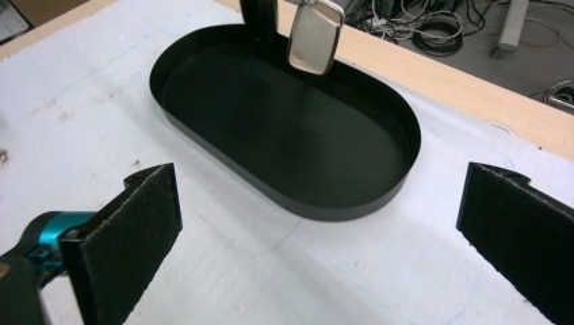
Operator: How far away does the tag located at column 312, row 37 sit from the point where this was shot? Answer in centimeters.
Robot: 23.3 cm
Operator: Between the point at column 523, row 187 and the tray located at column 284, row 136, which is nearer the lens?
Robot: the point at column 523, row 187
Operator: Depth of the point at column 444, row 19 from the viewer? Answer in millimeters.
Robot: 1348 mm
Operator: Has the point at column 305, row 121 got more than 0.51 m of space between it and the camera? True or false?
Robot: false
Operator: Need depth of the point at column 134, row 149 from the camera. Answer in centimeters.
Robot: 29.8 cm
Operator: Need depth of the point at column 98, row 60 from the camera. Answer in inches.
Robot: 15.2 in
